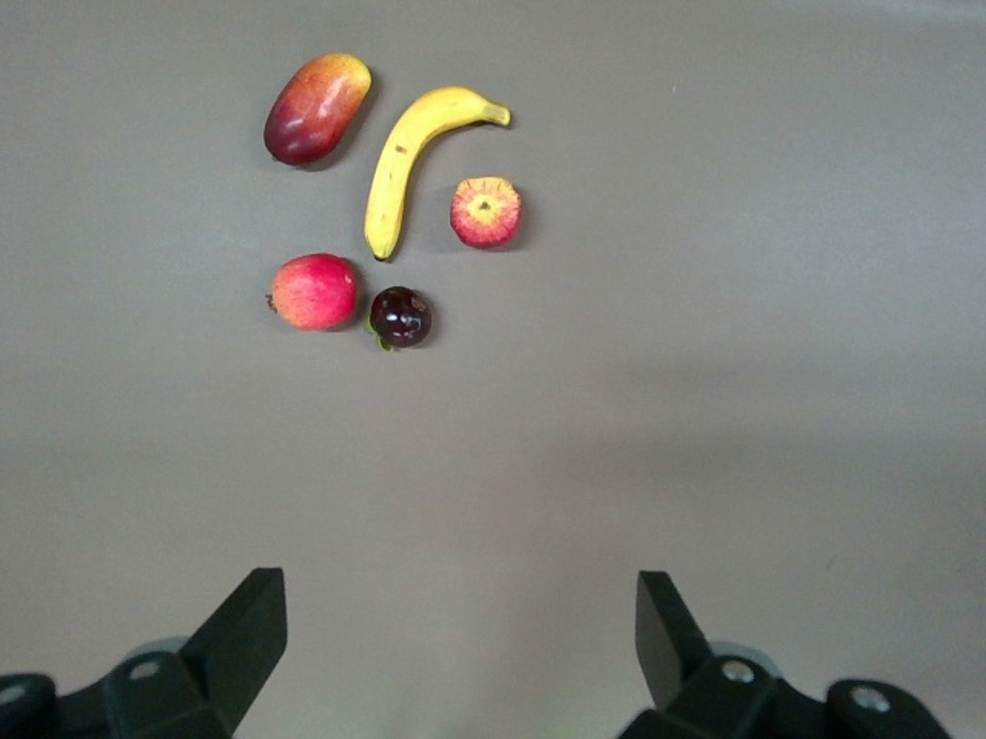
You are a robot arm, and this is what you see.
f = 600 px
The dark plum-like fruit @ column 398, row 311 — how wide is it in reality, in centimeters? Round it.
Approximately 6 cm.

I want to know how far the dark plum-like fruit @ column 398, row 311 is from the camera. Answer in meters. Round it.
Roughly 0.57 m from the viewpoint.

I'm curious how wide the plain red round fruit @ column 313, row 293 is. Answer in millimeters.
Close to 79 mm.

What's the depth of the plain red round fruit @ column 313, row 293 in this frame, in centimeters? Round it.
About 56 cm.

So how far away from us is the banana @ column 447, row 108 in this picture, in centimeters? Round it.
The camera is 56 cm from the banana @ column 447, row 108.

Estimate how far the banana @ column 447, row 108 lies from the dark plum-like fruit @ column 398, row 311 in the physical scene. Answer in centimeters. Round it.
I get 20 cm.

